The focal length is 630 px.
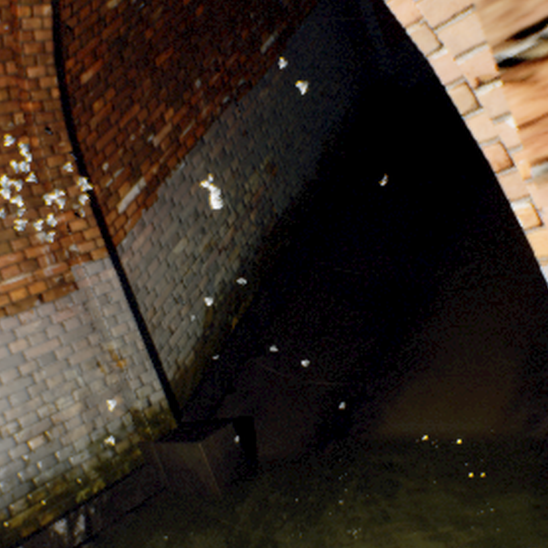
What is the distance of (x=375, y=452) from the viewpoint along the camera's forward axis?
4556 millimetres

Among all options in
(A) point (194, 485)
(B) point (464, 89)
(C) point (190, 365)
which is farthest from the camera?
(C) point (190, 365)

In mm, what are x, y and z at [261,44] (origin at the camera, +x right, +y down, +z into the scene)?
(-156, -2565, 7244)

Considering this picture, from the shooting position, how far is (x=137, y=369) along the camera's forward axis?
5.20 m

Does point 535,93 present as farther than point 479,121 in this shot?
No

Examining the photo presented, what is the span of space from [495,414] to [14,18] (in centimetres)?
432

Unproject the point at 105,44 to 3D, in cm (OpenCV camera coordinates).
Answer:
(-147, -198, 556)

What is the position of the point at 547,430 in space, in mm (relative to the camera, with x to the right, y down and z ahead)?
(1616, 939, 3744)

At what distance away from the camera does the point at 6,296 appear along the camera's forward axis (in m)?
4.82

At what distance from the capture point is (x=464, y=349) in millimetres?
4769

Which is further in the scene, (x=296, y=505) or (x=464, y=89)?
(x=296, y=505)

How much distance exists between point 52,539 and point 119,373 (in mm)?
1358

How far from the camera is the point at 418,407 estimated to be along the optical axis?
15.1ft

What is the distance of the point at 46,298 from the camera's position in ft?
16.5

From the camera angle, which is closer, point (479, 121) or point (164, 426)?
point (479, 121)

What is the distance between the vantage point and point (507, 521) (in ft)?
11.4

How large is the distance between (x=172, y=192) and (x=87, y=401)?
213 centimetres

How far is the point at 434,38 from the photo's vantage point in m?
1.35

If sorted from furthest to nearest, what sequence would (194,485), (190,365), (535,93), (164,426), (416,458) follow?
1. (190,365)
2. (164,426)
3. (194,485)
4. (416,458)
5. (535,93)

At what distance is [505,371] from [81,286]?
3330 millimetres

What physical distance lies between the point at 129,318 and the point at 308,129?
3.48 meters

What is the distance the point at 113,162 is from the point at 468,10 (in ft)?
15.8

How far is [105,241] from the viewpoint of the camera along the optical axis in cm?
547
